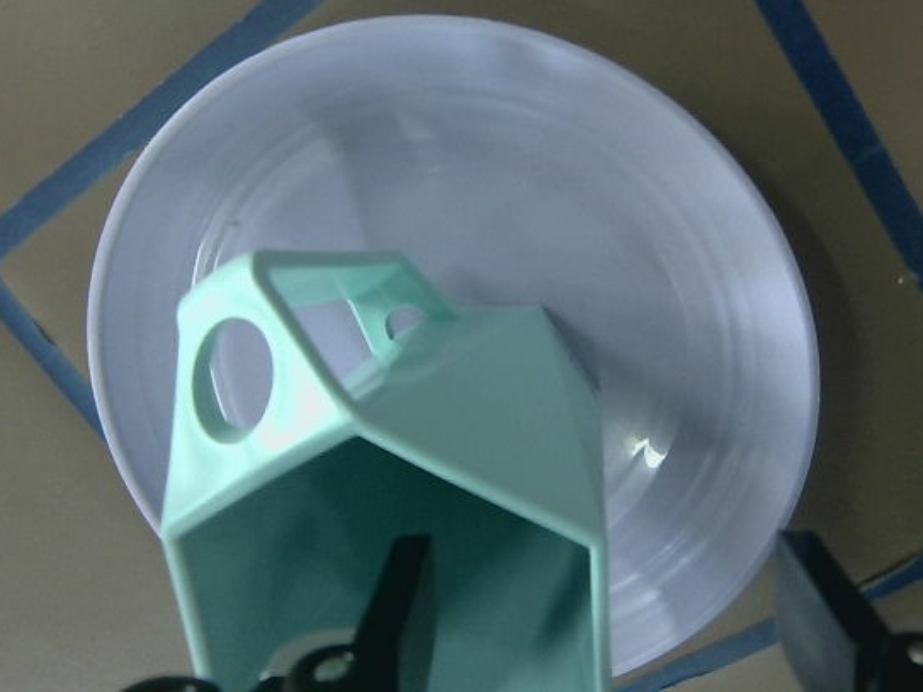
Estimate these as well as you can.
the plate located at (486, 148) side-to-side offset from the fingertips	left 2.7 cm
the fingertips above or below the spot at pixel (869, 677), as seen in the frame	above
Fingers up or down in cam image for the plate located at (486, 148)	up
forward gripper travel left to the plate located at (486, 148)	5.8 cm
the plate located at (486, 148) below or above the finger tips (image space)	above
